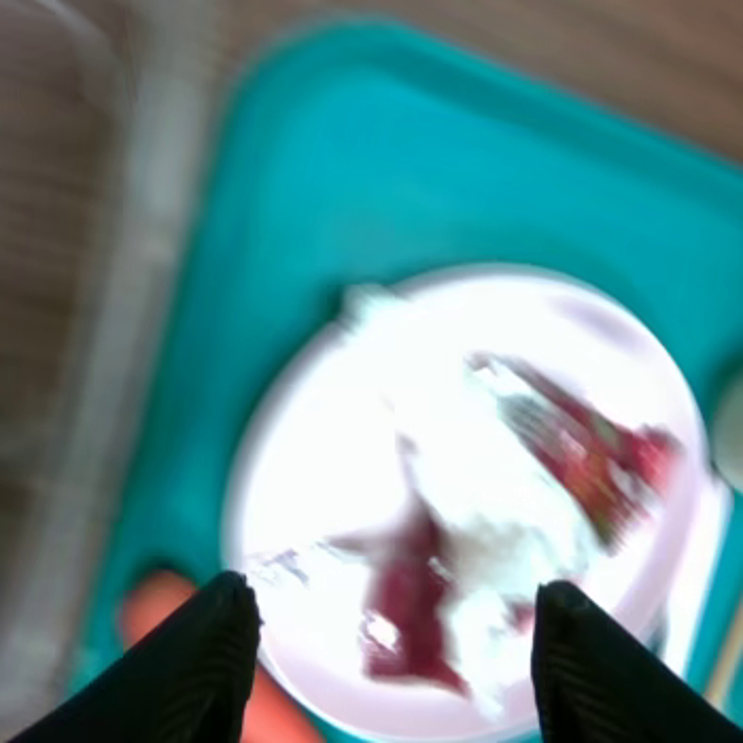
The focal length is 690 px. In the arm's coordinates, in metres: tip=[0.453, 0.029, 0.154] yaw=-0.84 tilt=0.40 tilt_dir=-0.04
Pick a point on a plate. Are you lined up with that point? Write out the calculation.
Plate: at (317, 485)
Going straight down, the gripper lands at: (275, 396)
Error right in the image ≈ 0.016 m
Error up in the image ≈ -0.037 m
Image right, in the arm's axes = (cos(yaw), sin(yaw)) = (cos(-0.84), sin(-0.84)) = (0.667, -0.745)
Image up, in the arm's axes = (-sin(yaw), cos(yaw)) = (0.745, 0.667)
Move = error right × image right + error up × image up = 0.016 × (0.667, -0.745) + (-0.037) × (0.745, 0.667) = (-0.017, -0.037) m
New position = tip + move = (0.453, 0.029) + (-0.017, -0.037) = (0.436, -0.008) m
Distance to move = √((-0.017)² + (-0.037)²) = 0.041 m
Lined up (within 0.02 m)? 0.041 ≥ 0.02, so no
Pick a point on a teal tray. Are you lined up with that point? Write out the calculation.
Teal tray: at (410, 162)
Going straight down, the gripper lands at: (275, 396)
Error right in the image ≈ 0.050 m
Error up in the image ≈ 0.077 m
Image right, in the arm's axes = (cos(yaw), sin(yaw)) = (cos(-0.84), sin(-0.84)) = (0.667, -0.745)
Image up, in the arm's axes = (-sin(yaw), cos(yaw)) = (0.745, 0.667)
Move = error right × image right + error up × image up = 0.050 × (0.667, -0.745) + 0.077 × (0.745, 0.667) = (0.091, 0.014) m
New position = tip + move = (0.453, 0.029) + (0.091, 0.014) = (0.544, 0.043) m
Distance to move = √(0.091² + 0.014²) = 0.092 m
Lined up (within 0.02 m)? 0.092 ≥ 0.02, so no
